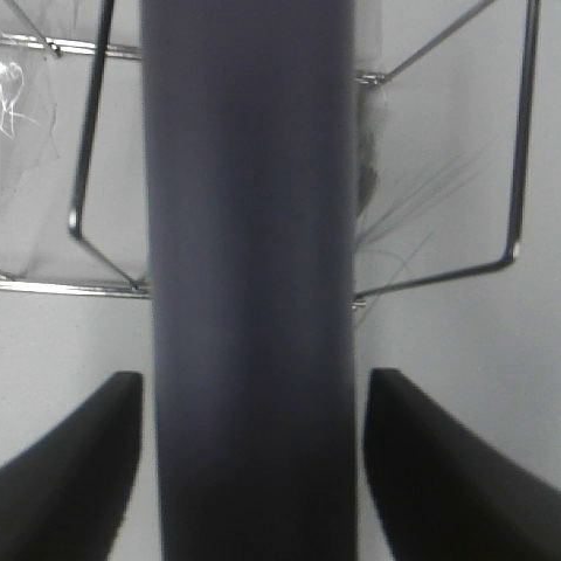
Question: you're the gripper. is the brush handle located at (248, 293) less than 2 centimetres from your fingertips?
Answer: no

